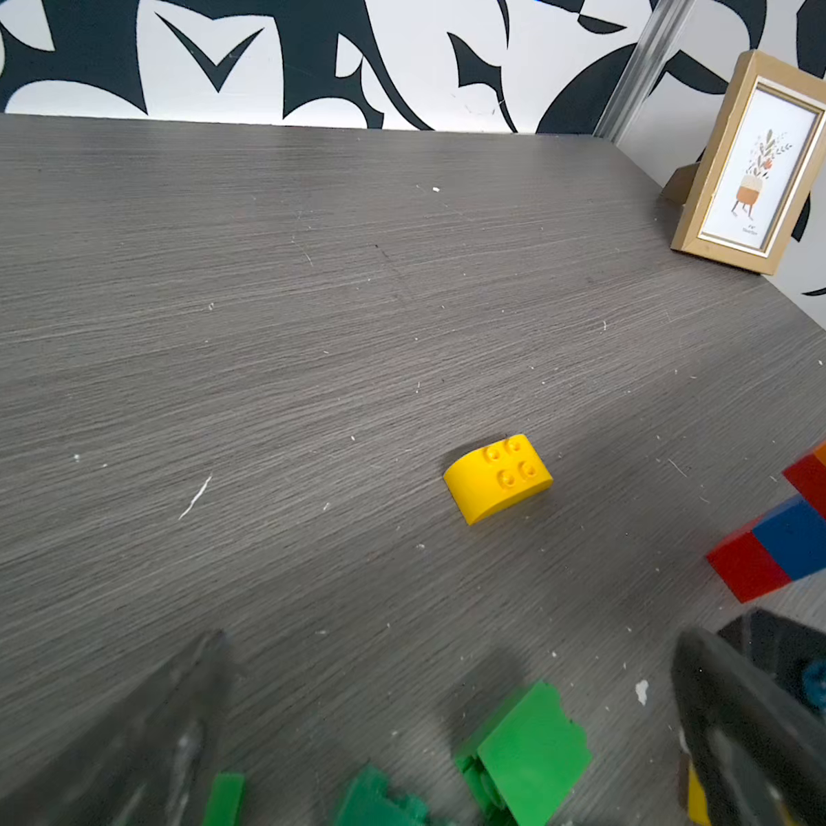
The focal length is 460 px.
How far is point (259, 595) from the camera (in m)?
0.209
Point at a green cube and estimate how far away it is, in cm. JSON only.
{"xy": [522, 761], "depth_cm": 17.4}
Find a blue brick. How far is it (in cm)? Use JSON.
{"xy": [802, 543], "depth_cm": 25.0}
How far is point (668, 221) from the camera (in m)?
0.623
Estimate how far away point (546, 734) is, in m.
0.182
